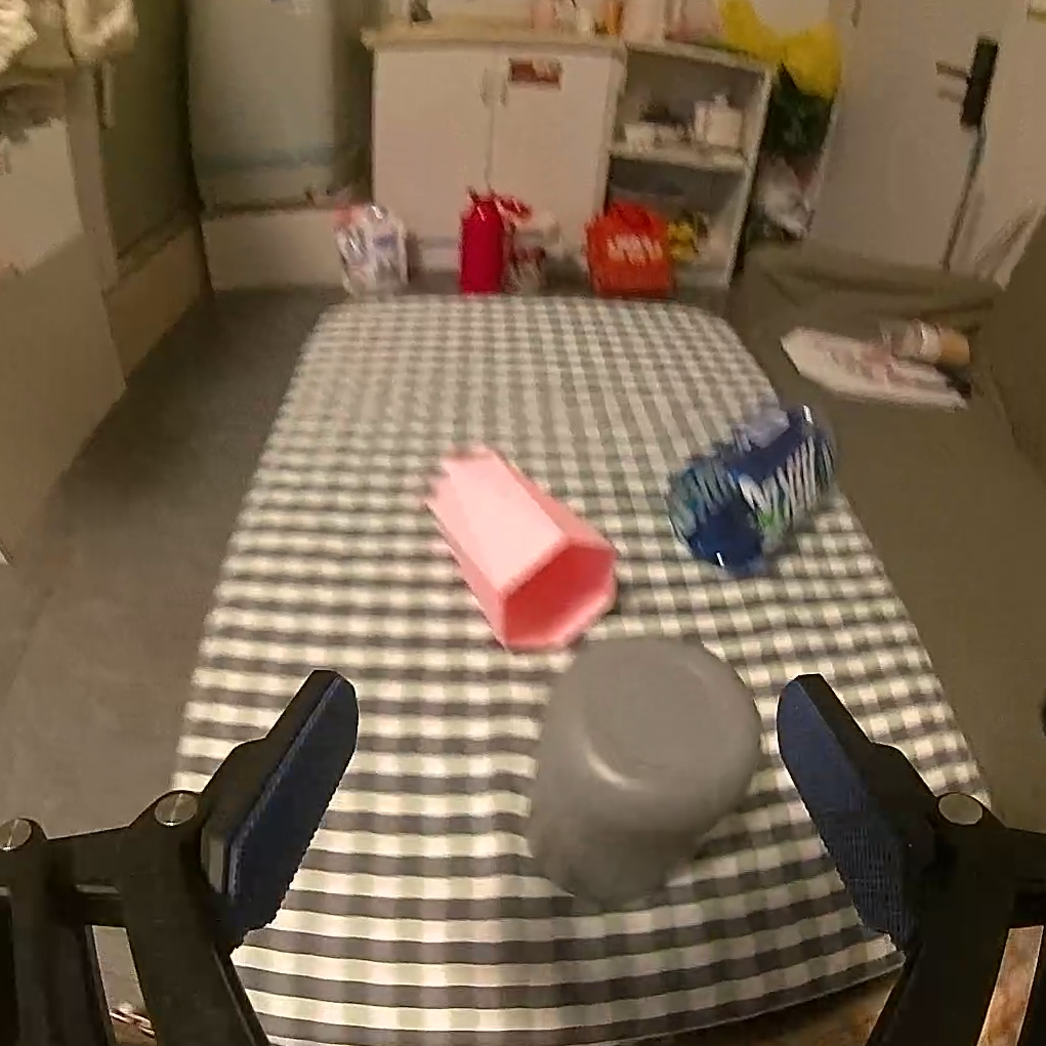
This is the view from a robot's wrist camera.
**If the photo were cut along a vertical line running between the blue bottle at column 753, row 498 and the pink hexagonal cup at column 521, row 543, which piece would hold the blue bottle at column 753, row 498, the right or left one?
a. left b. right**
b.

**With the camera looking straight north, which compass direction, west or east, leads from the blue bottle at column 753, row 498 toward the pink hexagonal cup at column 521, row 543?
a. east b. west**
b.

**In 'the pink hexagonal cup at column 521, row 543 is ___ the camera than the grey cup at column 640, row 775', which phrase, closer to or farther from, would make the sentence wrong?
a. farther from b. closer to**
b.

